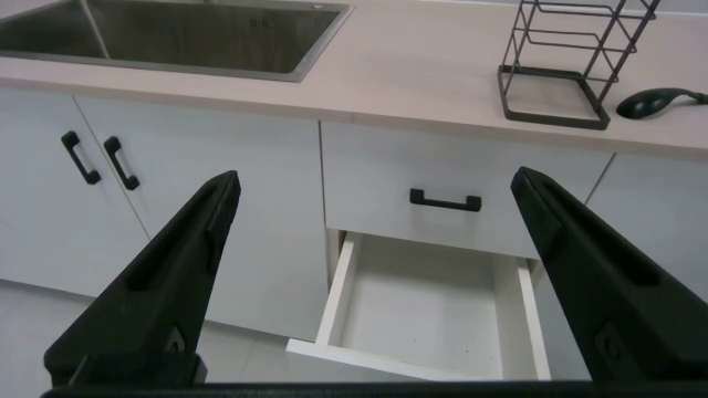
the drawer near [430, 310] depth from viewpoint (cm)	72
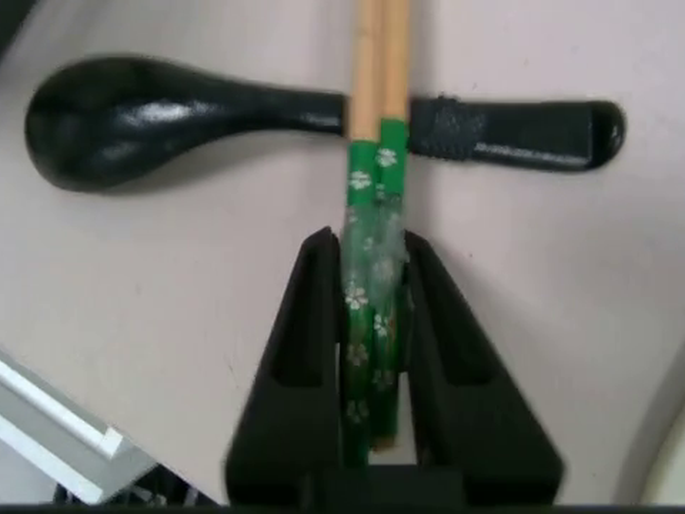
the spoon near [187, 122] depth from viewpoint (cm)	12
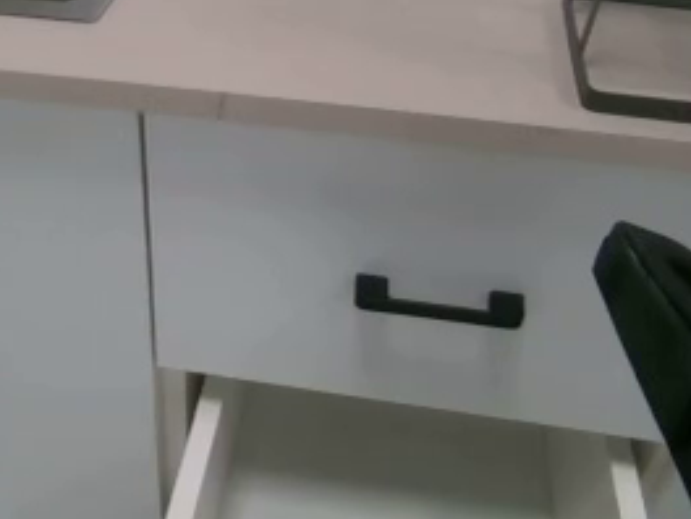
the surface at [95, 169] depth from viewpoint (cm)	51
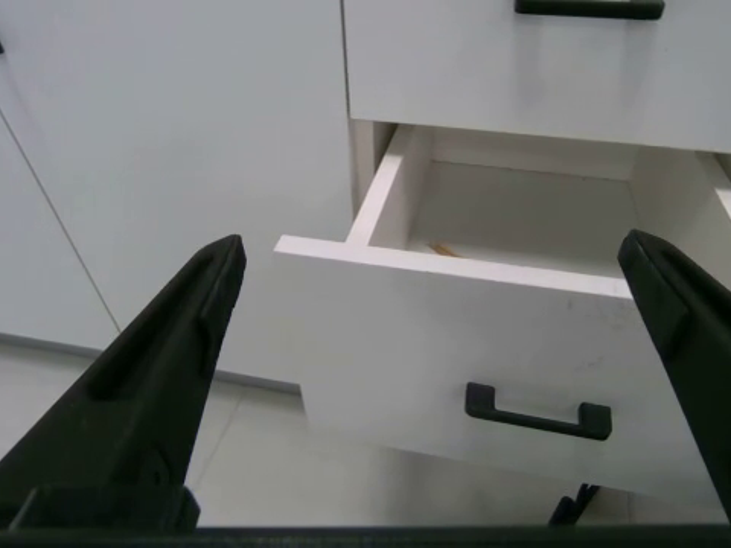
the pulled-out white drawer near [524, 326] depth from viewpoint (cm)	30
